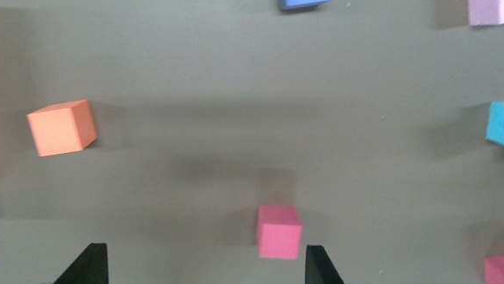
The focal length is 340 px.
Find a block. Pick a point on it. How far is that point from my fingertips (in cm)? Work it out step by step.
Where the fingertips would meet: at (208, 252), depth ≈ 16.4 cm
Block: at (63, 128), depth ≈ 45.6 cm
Forward = object depth - fingertip depth = 45.6 - 16.4 = 29.2 cm
Right of the fingertips ≈ -21.5 cm
Down from the fingertips ≈ -5.9 cm
Total distance = √(forward² + right² + down²) = √(29.2² + (-21.5)² + (-5.9)²) = 36.7 cm
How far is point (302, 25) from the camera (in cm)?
48.4
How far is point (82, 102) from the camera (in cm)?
49.6
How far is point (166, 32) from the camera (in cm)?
48.4
